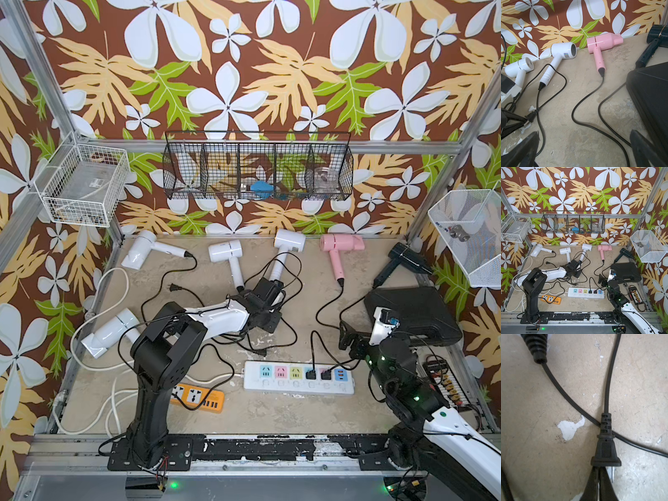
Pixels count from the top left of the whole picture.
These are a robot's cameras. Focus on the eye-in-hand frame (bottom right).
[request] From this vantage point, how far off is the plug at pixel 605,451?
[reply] 8.4 cm
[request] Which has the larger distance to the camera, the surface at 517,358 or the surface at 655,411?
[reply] the surface at 517,358
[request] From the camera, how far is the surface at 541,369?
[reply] 11.3 cm
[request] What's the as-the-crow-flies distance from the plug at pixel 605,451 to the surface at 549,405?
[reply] 7.5 cm
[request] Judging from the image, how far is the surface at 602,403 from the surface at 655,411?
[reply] 6.2 cm
